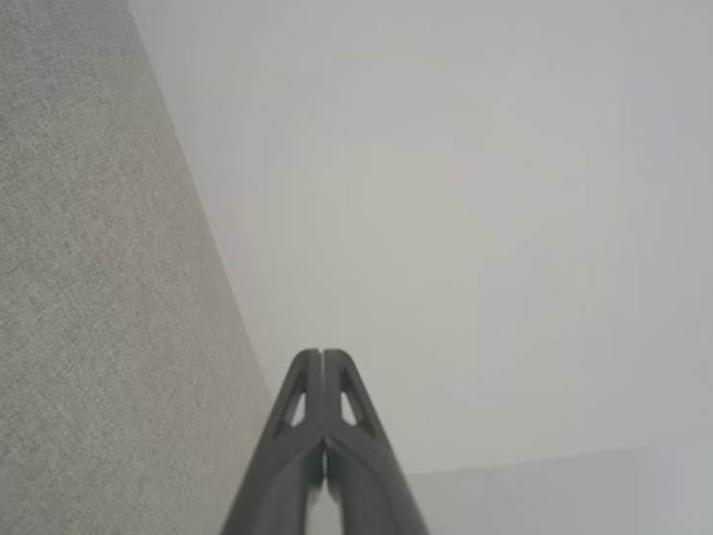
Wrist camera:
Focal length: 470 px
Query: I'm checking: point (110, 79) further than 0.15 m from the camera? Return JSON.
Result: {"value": true}
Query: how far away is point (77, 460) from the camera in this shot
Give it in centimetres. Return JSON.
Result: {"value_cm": 19.8}
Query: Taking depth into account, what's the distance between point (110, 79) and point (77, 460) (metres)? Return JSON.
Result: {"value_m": 0.233}
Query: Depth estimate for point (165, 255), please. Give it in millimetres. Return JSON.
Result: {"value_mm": 324}
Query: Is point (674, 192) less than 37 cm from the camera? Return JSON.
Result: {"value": false}
